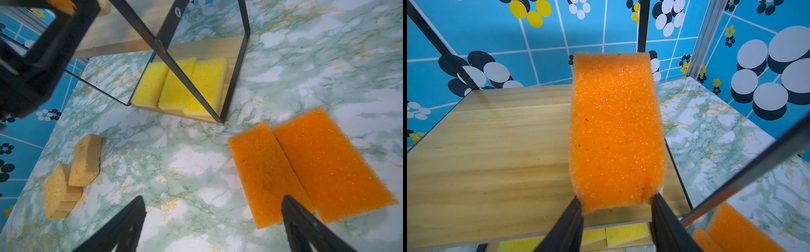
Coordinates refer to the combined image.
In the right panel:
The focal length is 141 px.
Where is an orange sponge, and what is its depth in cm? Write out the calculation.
Position in the image: (616, 130)
Opposite edges: (617, 207), (617, 53)
Size in the image = 207 − 53 = 154 px
True size ≈ 11.3 cm
Distance = focal length × true size ÷ size in the image = 141 × 11.3 ÷ 154 = 10.3 cm
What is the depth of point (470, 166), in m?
0.146
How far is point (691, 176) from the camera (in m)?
0.313
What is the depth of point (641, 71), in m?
0.124
